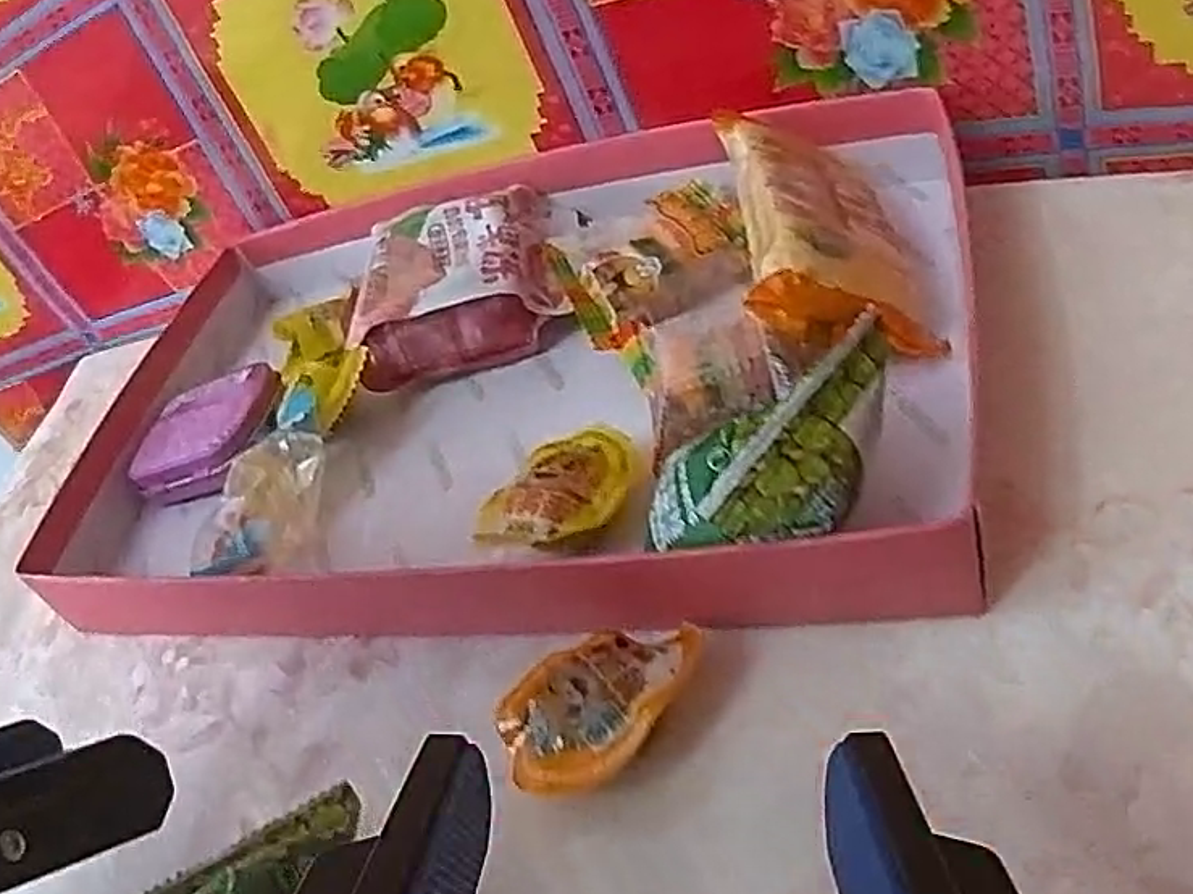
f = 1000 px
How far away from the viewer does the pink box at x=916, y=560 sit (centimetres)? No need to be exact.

That's 18 cm.

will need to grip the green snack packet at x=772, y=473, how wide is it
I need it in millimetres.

roughly 26 mm

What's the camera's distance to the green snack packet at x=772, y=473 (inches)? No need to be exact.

Around 7 in.

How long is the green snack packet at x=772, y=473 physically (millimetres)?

Maybe 50 mm.

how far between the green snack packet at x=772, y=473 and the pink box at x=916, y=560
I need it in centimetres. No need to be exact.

Close to 3 cm.

